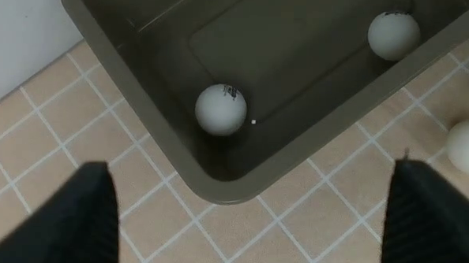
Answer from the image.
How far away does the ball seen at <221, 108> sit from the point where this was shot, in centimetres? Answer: 53.8 cm
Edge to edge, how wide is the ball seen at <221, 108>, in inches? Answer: 1.5 in
